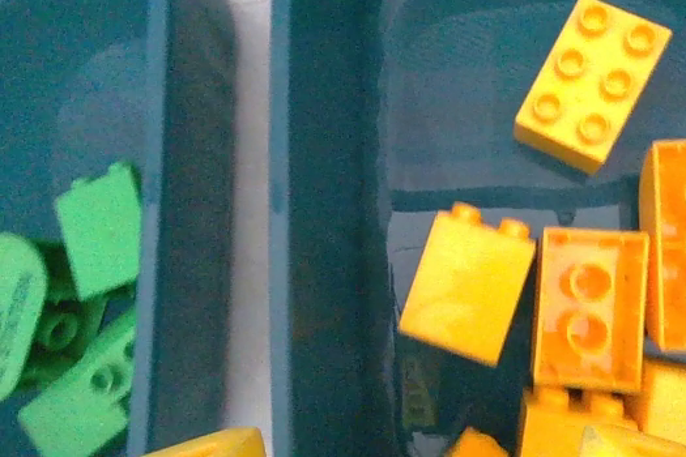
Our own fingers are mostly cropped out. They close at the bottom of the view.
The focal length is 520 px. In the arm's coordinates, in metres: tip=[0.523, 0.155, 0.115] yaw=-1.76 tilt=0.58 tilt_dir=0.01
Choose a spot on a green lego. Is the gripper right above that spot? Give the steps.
Green lego: pixel (99, 212)
Going straight down, the gripper lands at: (453, 385)
Offset right in the picture ≈ -0.120 m
Offset up in the picture ≈ 0.063 m
Picture right, in the arm's axes = (cos(yaw), sin(yaw)) = (cos(-1.76), sin(-1.76)) = (-0.188, -0.982)
Picture up, in the arm's axes = (-sin(yaw), cos(yaw)) = (0.982, -0.188)
Move = offset right × picture right + offset up × picture up = -0.120 × (-0.188, -0.982) + 0.063 × (0.982, -0.188) = (0.084, 0.106) m
New position = tip + move = (0.523, 0.155) + (0.084, 0.106) = (0.607, 0.261) m
Distance to move = √(0.084² + 0.106²) = 0.135 m
Lined up (within 0.02 m)? 0.135 ≥ 0.02, so no
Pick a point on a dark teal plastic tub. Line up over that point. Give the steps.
Dark teal plastic tub: pixel (410, 50)
Going straight down, the gripper lands at: (453, 385)
Offset right in the picture ≈ -0.013 m
Offset up in the picture ≈ 0.127 m
Picture right, in the arm's axes = (cos(yaw), sin(yaw)) = (cos(-1.76), sin(-1.76)) = (-0.188, -0.982)
Picture up, in the arm's axes = (-sin(yaw), cos(yaw)) = (0.982, -0.188)
Move = offset right × picture right + offset up × picture up = -0.013 × (-0.188, -0.982) + 0.127 × (0.982, -0.188) = (0.127, -0.011) m
New position = tip + move = (0.523, 0.155) + (0.127, -0.011) = (0.650, 0.144) m
Distance to move = √(0.127² + (-0.011)²) = 0.127 m
Already lined up (within 0.02 m)? 0.127 ≥ 0.02, so no
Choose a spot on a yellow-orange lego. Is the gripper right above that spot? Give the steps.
Yellow-orange lego: pixel (576, 109)
Going straight down, the gripper lands at: (453, 385)
Offset right in the picture ≈ 0.044 m
Offset up in the picture ≈ 0.091 m
Picture right, in the arm's axes = (cos(yaw), sin(yaw)) = (cos(-1.76), sin(-1.76)) = (-0.188, -0.982)
Picture up, in the arm's axes = (-sin(yaw), cos(yaw)) = (0.982, -0.188)
Move = offset right × picture right + offset up × picture up = 0.044 × (-0.188, -0.982) + 0.091 × (0.982, -0.188) = (0.081, -0.060) m
New position = tip + move = (0.523, 0.155) + (0.081, -0.060) = (0.604, 0.095) m
Distance to move = √(0.081² + (-0.060)²) = 0.101 m
Lined up (within 0.02 m)? 0.101 ≥ 0.02, so no
